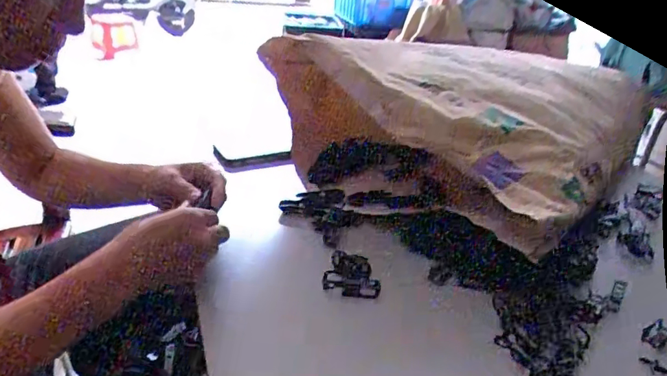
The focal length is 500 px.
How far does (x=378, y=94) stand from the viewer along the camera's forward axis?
72.7cm

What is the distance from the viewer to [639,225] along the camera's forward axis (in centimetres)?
71.3

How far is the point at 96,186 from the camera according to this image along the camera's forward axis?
2.133 ft

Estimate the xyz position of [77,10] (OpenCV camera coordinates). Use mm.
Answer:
(-228, -158, 444)

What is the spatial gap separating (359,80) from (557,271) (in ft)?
1.220

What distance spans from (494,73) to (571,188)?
1.152 ft

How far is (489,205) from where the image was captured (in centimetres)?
58.3

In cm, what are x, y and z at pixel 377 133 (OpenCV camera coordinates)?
(6.8, -8.4, 77.6)

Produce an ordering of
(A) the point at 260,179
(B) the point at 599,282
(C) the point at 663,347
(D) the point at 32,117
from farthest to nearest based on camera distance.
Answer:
1. (A) the point at 260,179
2. (D) the point at 32,117
3. (B) the point at 599,282
4. (C) the point at 663,347

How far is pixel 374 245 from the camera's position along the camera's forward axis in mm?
600

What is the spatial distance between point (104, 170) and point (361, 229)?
1.091 feet

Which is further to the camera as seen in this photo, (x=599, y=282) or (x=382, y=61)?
(x=382, y=61)

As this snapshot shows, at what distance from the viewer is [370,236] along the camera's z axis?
2.019ft

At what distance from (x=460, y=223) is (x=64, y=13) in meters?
0.464

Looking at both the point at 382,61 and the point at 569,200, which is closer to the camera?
the point at 569,200

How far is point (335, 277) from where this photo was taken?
0.546 m

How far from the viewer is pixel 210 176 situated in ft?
1.855

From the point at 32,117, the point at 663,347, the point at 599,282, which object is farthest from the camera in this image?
the point at 32,117

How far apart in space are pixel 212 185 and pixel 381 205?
9.28 inches

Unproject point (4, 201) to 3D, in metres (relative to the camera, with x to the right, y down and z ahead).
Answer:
(-0.646, 0.026, 0.979)

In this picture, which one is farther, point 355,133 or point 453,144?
point 355,133

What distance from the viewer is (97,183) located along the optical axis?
0.641 m

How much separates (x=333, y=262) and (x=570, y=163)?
35.8cm
